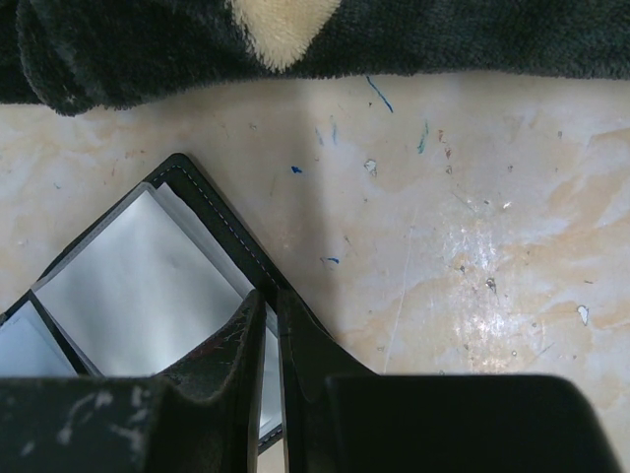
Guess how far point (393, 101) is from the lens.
14.7cm.

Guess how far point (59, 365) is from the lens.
15.2cm.

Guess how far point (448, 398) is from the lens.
3.4cm.

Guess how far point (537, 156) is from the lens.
14.4cm.

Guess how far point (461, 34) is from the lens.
10.3cm.

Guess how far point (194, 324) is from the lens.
14.8cm.

